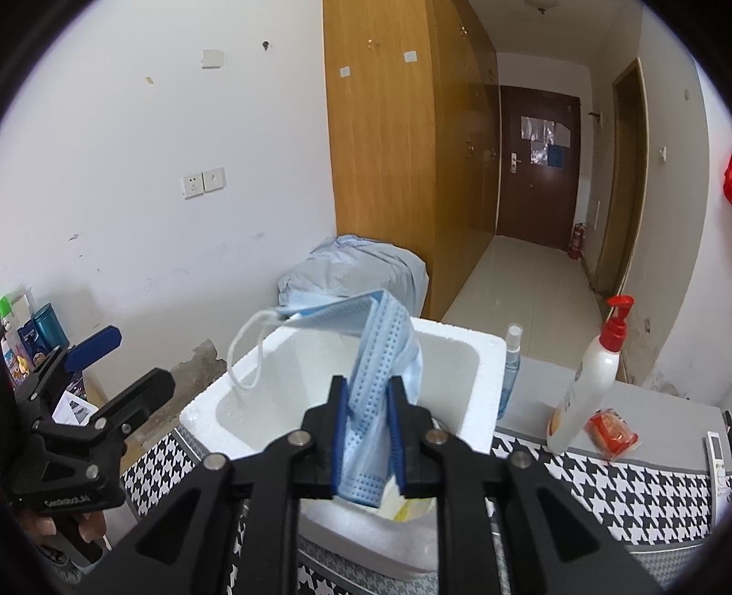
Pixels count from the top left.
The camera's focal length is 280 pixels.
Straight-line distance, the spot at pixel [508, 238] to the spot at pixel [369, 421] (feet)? about 12 feet
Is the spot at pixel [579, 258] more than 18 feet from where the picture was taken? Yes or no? no
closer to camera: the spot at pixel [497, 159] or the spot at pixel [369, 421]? the spot at pixel [369, 421]
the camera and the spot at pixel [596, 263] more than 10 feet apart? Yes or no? no
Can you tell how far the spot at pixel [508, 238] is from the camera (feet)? about 11 feet
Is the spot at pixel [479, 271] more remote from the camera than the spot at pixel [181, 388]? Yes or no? yes
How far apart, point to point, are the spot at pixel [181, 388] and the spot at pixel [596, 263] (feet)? about 11 feet
